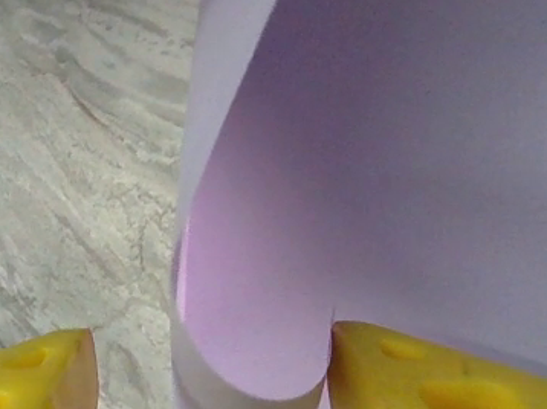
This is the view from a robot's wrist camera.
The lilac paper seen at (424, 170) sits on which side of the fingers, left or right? right
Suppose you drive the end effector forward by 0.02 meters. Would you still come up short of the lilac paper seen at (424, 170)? yes
